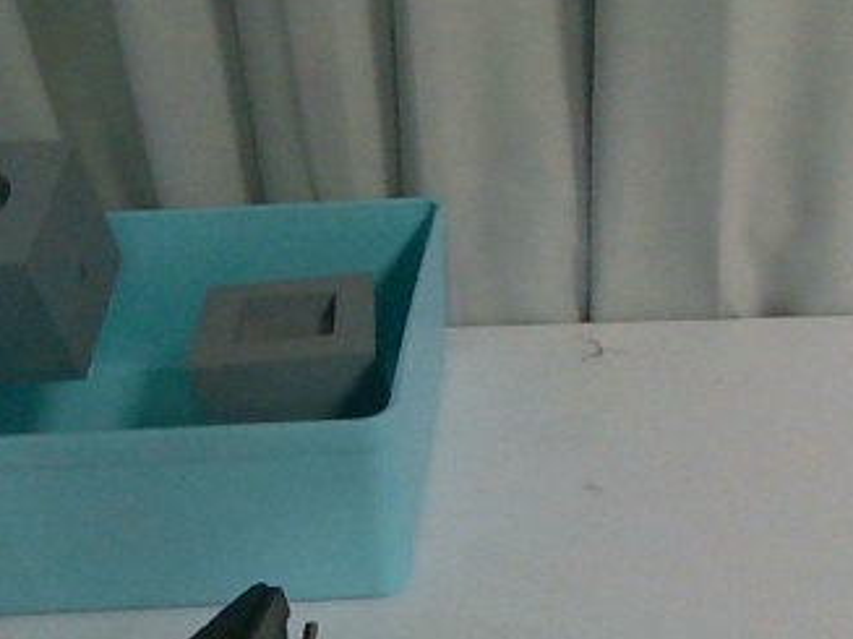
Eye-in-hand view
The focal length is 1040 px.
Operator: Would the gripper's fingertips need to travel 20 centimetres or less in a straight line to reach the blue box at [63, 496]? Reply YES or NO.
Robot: NO
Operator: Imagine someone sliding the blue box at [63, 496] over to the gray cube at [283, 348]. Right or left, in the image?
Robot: right
